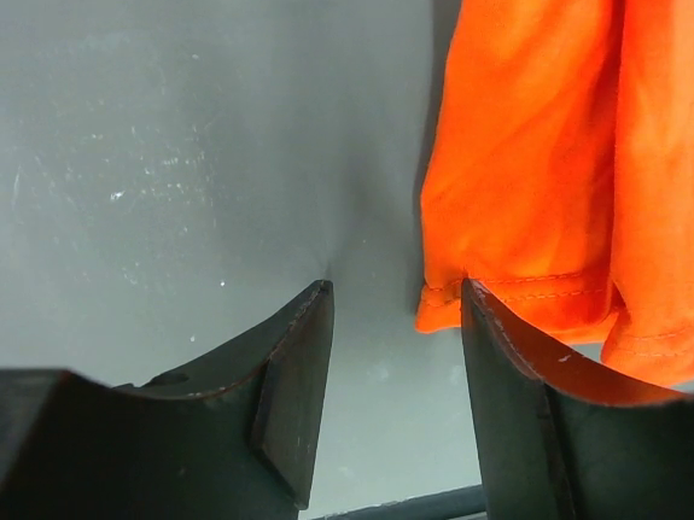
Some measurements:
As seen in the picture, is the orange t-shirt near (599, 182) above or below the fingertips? Above.
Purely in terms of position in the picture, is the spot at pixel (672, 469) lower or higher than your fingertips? Lower.
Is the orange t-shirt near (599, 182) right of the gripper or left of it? Right.
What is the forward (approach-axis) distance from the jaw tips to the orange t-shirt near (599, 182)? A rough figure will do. 2 centimeters.
